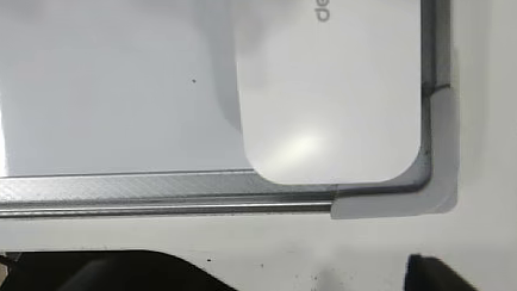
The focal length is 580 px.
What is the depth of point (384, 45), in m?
0.192
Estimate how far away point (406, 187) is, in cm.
22.8
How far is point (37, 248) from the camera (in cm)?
27.0
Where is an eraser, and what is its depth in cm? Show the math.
Position in the image: (328, 29)
Edges: (234, 47), (419, 45)
Span in pixels = √((419 − 234)² + (47 − 45)²) = 185 px
Actual span ≈ 6.1 cm
Distance from the camera = focal length × actual span ÷ span in pixels = 580 × 6.1 ÷ 185 = 19.1 cm
